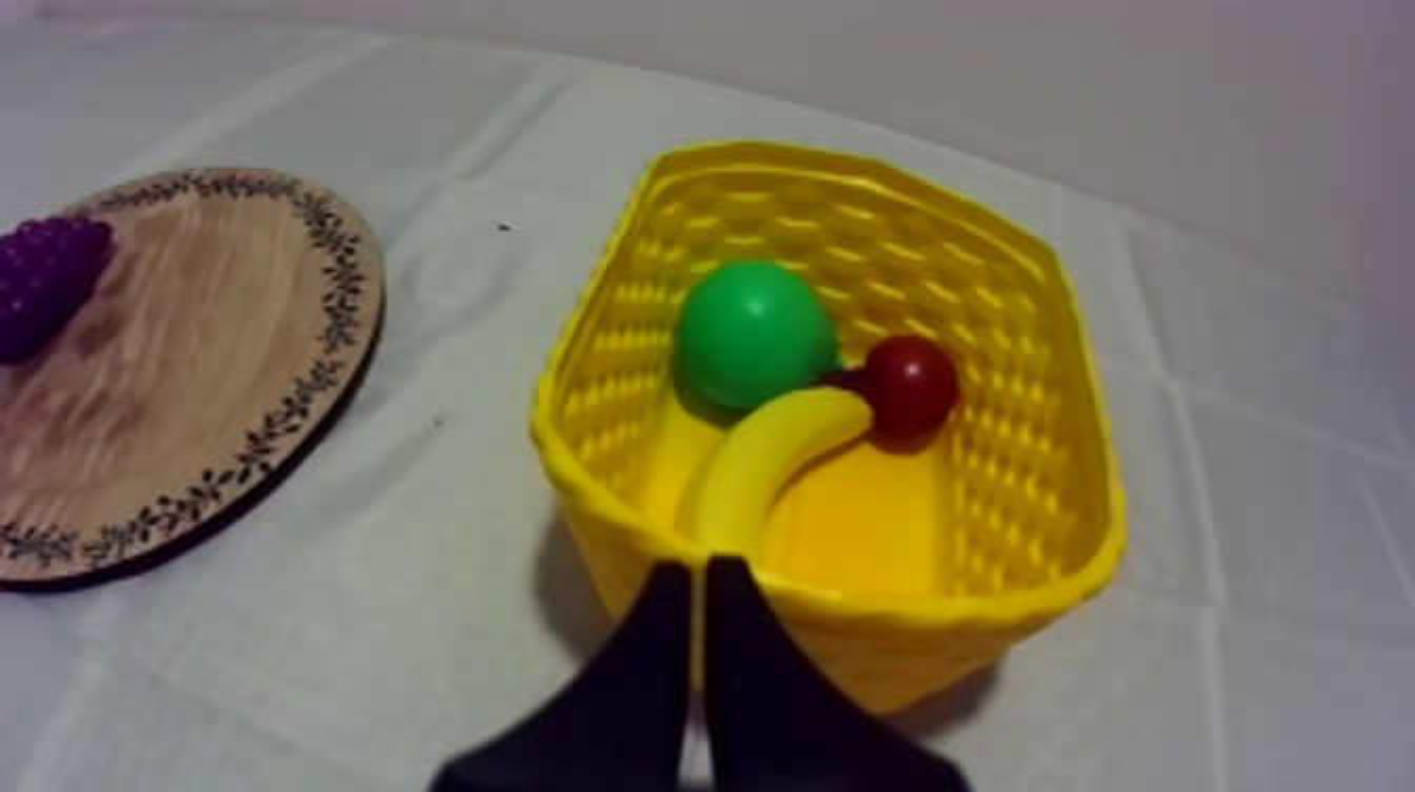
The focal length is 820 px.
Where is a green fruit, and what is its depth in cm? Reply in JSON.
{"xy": [754, 333], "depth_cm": 33.5}
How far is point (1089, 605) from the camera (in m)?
0.33
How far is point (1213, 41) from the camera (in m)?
0.51
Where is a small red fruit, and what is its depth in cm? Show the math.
Position in the image: (910, 386)
Edges: (872, 349), (940, 427)
Span in the image = √((940 - 872)² + (427 - 349)²) = 103 px
True span ≈ 4.6 cm
Distance from the camera = focal length × true span / span in the image = 820 × 4.6 / 103 = 36.6 cm
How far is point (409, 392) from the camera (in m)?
0.35
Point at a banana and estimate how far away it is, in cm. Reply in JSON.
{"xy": [769, 462], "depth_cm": 31.5}
